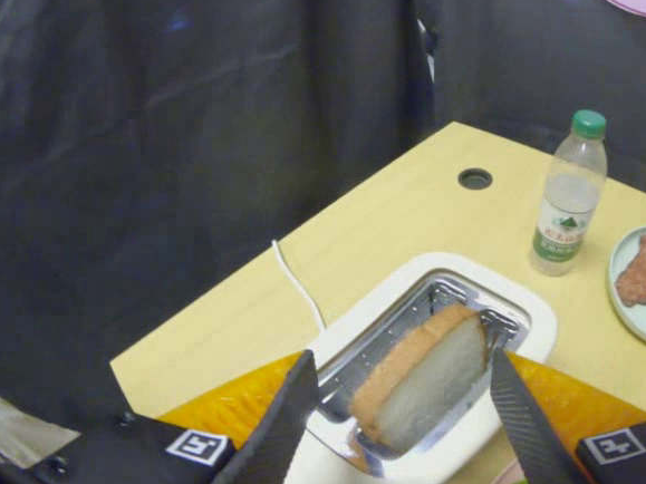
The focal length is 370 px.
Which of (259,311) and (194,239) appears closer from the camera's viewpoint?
(259,311)

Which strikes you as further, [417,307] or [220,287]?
[220,287]

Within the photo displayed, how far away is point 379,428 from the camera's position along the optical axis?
0.443ft

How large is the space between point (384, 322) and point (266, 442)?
151 millimetres

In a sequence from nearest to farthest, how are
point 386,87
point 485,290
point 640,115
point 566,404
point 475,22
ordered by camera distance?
point 566,404 → point 485,290 → point 640,115 → point 475,22 → point 386,87

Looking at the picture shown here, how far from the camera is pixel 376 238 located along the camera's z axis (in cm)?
48.2

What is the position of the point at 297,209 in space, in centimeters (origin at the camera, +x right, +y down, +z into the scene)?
(-5.3, -7.4, 73.1)

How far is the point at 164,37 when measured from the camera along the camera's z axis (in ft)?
1.415

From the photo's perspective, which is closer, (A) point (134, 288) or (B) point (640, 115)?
(B) point (640, 115)

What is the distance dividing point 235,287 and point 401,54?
0.567 meters

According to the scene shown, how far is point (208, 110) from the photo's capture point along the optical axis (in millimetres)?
545

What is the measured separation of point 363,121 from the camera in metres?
0.692

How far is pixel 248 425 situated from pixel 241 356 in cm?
32.5

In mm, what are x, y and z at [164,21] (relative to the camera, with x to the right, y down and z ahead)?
(-269, -355, 413)

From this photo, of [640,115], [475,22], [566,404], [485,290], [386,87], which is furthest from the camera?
[386,87]

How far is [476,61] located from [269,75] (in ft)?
1.305

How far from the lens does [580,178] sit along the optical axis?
0.266m

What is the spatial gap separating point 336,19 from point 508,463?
0.756 metres

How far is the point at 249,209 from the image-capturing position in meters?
0.684

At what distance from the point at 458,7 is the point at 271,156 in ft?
1.561

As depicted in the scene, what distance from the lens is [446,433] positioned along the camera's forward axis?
0.156 metres

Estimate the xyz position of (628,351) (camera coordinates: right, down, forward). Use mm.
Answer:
(312, 149, 273)

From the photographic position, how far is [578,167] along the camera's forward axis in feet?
0.856
